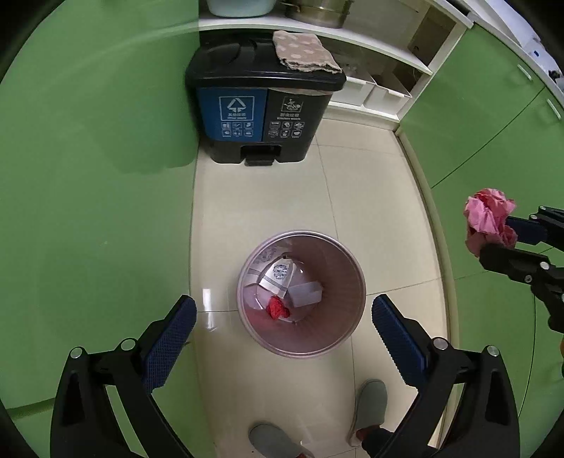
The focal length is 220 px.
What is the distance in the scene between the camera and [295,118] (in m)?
0.548

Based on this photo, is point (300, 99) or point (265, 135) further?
point (265, 135)

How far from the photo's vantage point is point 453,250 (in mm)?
649

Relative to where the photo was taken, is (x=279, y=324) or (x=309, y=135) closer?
(x=279, y=324)

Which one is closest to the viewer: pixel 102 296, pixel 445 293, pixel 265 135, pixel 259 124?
pixel 102 296

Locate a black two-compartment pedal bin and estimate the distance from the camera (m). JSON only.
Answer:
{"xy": [264, 105], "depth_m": 0.490}

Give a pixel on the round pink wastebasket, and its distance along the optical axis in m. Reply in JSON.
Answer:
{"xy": [301, 294], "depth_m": 0.511}

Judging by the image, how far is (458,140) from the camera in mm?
548

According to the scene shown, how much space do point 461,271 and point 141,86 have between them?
1018 mm

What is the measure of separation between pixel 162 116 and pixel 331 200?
585 mm

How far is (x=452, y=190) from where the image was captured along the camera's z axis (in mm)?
630

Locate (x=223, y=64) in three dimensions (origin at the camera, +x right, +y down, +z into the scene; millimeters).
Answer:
(-147, -426, 387)

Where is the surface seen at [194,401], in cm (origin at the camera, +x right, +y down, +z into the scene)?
(-21.7, 39.4, 38.2)

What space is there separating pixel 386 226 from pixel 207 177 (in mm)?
665

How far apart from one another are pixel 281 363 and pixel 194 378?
0.814 feet

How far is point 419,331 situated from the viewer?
0.073 meters

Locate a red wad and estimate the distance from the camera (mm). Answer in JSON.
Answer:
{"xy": [279, 307], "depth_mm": 497}

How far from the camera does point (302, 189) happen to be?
0.733 metres

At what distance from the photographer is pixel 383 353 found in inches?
23.31

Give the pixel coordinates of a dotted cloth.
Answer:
(303, 51)

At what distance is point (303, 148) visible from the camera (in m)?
0.702
